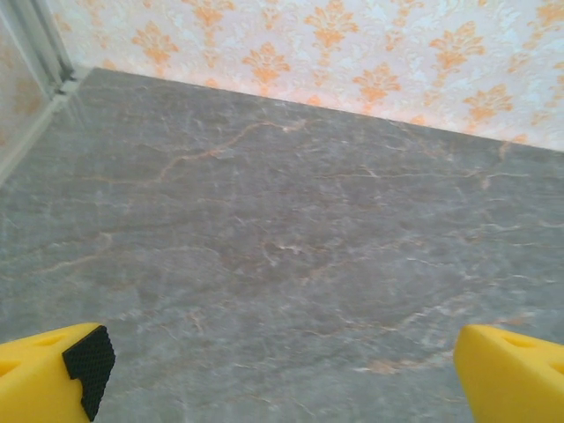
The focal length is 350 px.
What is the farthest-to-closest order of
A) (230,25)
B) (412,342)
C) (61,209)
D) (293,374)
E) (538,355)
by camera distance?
(230,25), (61,209), (412,342), (293,374), (538,355)

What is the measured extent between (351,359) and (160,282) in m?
0.172

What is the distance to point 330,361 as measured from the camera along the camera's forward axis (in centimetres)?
27.7

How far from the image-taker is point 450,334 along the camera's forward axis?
0.299 meters

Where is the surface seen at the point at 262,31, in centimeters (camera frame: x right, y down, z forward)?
(-1.8, -21.3, 40.5)

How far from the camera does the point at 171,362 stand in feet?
0.869

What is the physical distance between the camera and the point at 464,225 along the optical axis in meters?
0.368

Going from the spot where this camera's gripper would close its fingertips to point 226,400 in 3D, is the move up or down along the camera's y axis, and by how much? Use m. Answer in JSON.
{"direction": "down", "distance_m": 0.104}

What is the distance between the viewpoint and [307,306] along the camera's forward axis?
0.301 metres

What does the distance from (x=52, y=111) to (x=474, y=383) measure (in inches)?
18.97

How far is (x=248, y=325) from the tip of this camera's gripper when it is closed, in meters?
0.204

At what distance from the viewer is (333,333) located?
0.951 feet

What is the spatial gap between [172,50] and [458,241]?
1.342ft

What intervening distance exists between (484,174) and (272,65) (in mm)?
292

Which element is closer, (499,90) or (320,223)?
(320,223)

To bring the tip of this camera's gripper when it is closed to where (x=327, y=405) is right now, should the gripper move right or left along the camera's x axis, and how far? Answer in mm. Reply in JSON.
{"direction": "right", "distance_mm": 36}

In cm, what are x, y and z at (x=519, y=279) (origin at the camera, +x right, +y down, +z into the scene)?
(23.7, 6.6, 33.6)

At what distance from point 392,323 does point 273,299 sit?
105 millimetres

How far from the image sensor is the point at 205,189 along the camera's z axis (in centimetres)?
36.1

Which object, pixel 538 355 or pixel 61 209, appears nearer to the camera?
pixel 538 355

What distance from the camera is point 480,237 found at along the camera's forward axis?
0.361 metres

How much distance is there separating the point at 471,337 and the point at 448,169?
0.372m

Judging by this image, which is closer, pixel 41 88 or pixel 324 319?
pixel 324 319

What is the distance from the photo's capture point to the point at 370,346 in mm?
287

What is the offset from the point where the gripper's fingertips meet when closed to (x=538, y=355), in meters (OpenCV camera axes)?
(0.053, -0.005, -0.022)

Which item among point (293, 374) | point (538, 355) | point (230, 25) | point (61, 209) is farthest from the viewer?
point (230, 25)

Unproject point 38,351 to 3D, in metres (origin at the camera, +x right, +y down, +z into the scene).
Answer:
(-0.051, 0.030, 0.074)
